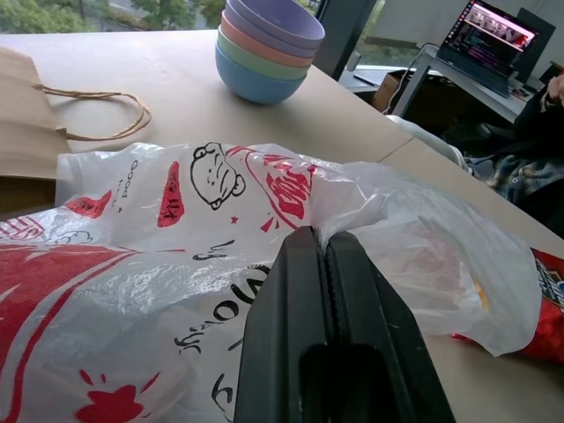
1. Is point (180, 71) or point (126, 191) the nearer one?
It's point (126, 191).
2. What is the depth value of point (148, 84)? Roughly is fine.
Close to 0.40 m.
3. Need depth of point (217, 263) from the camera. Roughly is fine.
That's 0.12 m.
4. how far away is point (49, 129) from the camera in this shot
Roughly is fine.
Point (49, 129) sits about 0.28 m away.
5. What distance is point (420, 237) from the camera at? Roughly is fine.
0.11 m, roughly.
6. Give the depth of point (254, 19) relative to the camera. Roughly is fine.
Depth: 0.36 m.
